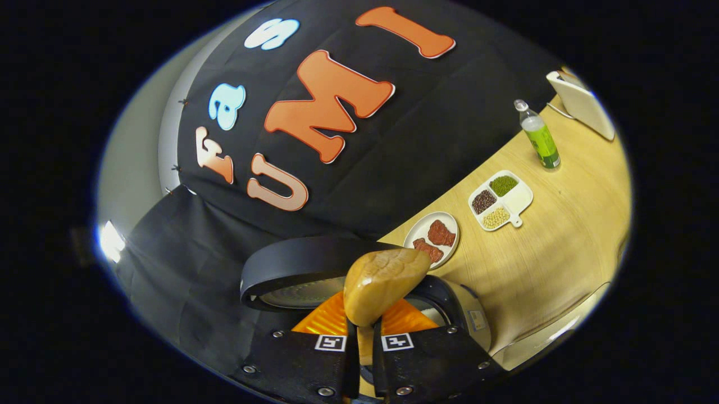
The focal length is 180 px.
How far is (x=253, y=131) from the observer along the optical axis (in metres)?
0.532

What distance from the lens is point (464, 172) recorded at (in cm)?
57.3

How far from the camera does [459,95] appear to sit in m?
0.384

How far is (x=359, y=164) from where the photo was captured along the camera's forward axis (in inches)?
23.90

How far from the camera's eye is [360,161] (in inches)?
23.62

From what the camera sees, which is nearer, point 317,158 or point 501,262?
point 501,262

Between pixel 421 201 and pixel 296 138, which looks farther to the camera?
pixel 421 201

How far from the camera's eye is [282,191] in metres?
0.723

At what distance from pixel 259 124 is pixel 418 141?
1.839ft

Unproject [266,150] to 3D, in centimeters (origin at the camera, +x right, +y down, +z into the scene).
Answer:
(-36.3, -24.2, 58.7)

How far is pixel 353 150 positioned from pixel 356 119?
12.2cm

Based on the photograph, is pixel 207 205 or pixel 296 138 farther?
pixel 207 205

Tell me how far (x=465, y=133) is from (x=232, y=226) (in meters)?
1.178

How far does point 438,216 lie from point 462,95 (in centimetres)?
45.5

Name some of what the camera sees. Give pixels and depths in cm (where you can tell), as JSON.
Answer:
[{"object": "green bottle", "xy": [538, 137]}, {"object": "cooker", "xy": [458, 305]}, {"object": "lid", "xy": [303, 264], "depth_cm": 12.1}, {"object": "wooden table", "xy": [561, 252]}]

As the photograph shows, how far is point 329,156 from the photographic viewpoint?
1.947 ft

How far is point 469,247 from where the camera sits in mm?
392

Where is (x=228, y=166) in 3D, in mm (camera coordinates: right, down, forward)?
(-628, -208, 656)
